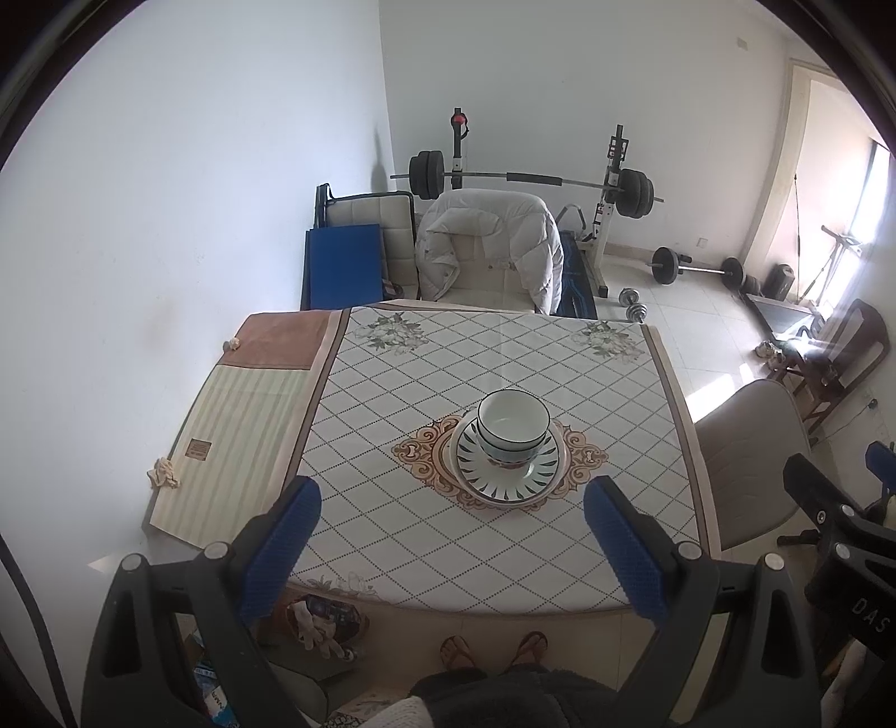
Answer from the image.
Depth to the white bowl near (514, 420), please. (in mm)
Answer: Approximately 521 mm.
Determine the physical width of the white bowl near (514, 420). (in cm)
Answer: Just about 11.1 cm.
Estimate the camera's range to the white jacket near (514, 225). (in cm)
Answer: Around 117.6 cm.
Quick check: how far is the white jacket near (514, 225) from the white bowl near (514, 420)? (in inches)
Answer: Looks like 36.6 in.
